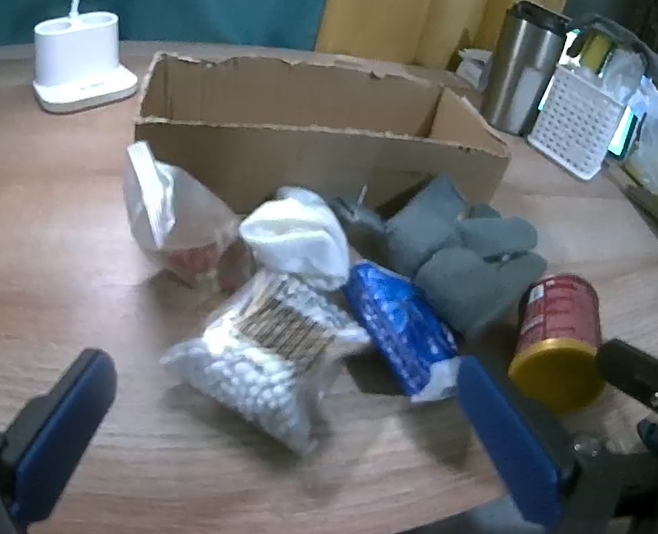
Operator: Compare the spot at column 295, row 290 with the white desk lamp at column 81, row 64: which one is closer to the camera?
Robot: The spot at column 295, row 290
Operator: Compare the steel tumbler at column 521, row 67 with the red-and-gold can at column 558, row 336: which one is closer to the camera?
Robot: The red-and-gold can
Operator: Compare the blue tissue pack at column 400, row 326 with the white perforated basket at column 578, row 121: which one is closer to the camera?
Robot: The blue tissue pack
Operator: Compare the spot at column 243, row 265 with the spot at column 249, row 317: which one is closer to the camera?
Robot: The spot at column 249, row 317
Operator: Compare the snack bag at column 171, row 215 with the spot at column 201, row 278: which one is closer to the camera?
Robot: The snack bag at column 171, row 215
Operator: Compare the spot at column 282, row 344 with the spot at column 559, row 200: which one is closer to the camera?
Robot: The spot at column 282, row 344
